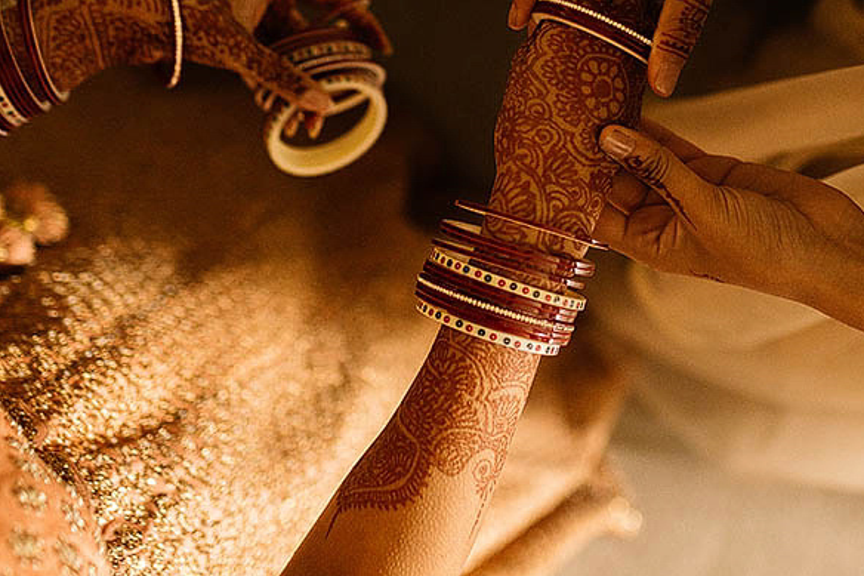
Question: please estimate depth for the spot at pixel column 502, row 314
Answer in inches.
Answer: 17.6

Question: The gold-trimmed bangle at pixel column 503, row 280 is how far from the camera? Answer in inches.
Answer: 17.7

Question: Give the 3D distance separating the gold-trimmed bangle at pixel column 503, row 280 and the red bangle at pixel column 497, row 296. Answer in inches.
Answer: 0.3

Question: Can you measure the white bangle at pixel column 486, row 330 to the spot at pixel column 502, row 314? Answer in inches.
Answer: 0.4

